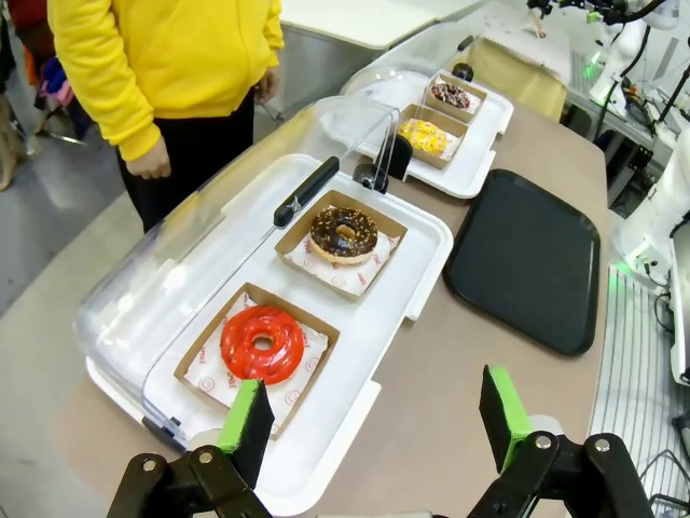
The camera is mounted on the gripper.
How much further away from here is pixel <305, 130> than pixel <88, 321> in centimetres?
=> 15.4
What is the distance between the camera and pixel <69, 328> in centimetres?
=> 135.0
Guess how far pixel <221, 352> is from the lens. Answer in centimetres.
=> 40.2
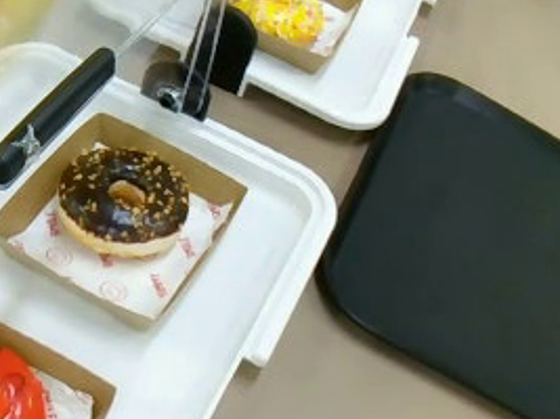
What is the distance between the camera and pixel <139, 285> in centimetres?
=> 50.1
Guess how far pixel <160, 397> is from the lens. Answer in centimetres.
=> 45.6
